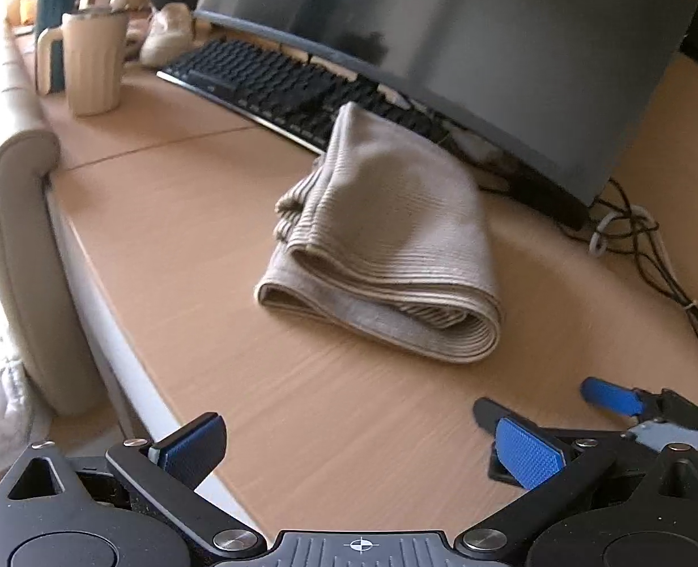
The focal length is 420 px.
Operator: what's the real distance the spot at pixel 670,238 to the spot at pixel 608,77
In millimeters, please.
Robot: 273 millimeters
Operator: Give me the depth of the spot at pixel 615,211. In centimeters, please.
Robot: 44.9 centimeters
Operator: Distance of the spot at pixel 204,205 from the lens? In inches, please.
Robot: 13.8 inches
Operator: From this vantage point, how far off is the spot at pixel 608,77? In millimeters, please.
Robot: 293 millimeters
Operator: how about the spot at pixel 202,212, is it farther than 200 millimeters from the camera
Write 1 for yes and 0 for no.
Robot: 1
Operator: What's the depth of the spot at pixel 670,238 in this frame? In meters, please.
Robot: 0.443 meters
